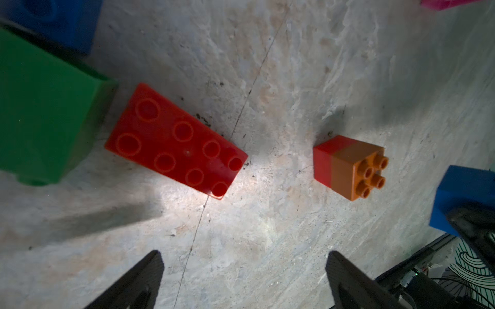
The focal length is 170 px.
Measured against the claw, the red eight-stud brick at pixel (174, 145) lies left.
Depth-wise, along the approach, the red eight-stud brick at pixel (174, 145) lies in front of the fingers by 19mm.
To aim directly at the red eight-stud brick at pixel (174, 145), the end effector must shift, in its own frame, up.
